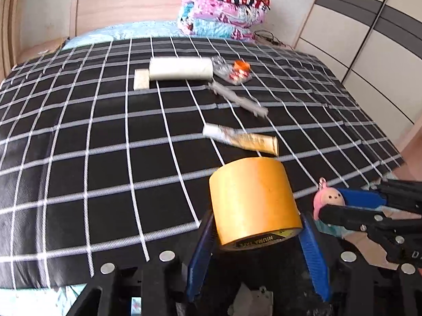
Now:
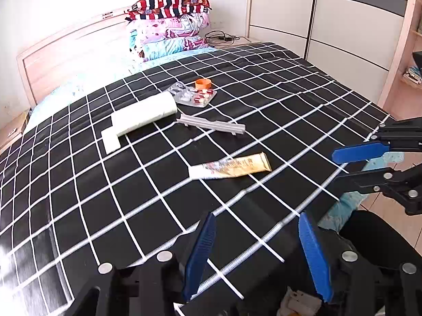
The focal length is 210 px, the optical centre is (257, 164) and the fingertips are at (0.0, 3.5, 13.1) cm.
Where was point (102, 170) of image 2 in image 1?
[123, 101]
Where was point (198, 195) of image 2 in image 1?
[204, 149]
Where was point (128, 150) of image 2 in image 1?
[155, 94]
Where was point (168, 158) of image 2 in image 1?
[189, 113]
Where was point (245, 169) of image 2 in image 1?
[255, 145]
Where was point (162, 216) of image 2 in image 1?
[164, 157]
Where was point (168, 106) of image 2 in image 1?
[206, 69]
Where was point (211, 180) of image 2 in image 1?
[221, 144]
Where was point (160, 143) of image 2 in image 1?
[186, 98]
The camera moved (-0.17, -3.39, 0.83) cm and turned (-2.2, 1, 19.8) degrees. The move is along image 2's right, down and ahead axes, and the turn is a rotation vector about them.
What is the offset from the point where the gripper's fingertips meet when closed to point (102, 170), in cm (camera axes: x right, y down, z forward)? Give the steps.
Same point in image 1: (123, 101)
Lens distortion: too large to triangulate
Depth ≈ 21.1 cm
Right of the camera ≈ -19.6 cm
Down from the camera ≈ 0.7 cm
From the fingertips = (right, down, depth) - fingertips = (-19.6, 0.7, 21.1) - (0.0, 3.5, 13.1) = (-19.6, -2.8, 8.0) cm
Between the fingers? no
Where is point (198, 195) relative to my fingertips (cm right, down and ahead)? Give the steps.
Same point in image 1: (204, 149)
Lens distortion: small
Corrected for the turn = (204, 149) rotated by (2.2, -1, -19.8) degrees = (197, 161)
Shift in y = 161 - 195 = -34 px
Pixels from centre = 161 - 164 = -3 px
Depth = (focal length * move down - pixels from centre * move ahead) / shift = (210 * (-3.39) - (-3) * 0.83) / (-34) = (-711.9 - (-2.49)) / (-34) = -709.41 / (-34) = 20.9 cm
Right of the camera ≈ -6.1 cm
Down from the camera ≈ 3.1 cm
From the fingertips = (right, down, depth) - fingertips = (-6.1, 3.1, 20.9) - (0.0, 3.5, 13.1) = (-6.1, -0.4, 7.8) cm
Between the fingers? no
